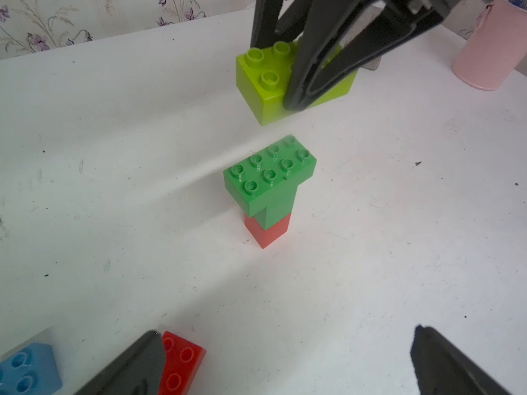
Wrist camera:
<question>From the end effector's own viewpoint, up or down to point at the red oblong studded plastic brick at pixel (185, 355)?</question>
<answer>Down.</answer>
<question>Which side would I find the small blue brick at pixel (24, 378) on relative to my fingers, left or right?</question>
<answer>Left.</answer>
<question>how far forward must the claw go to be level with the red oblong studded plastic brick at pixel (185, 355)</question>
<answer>Approximately 5.7 centimetres.</answer>
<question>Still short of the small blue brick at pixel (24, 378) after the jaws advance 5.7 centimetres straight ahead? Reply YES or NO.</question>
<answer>NO.</answer>
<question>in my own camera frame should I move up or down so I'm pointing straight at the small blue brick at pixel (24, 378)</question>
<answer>Down.</answer>
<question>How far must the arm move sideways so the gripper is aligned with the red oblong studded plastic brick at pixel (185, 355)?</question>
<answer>Left by 7.8 centimetres.</answer>
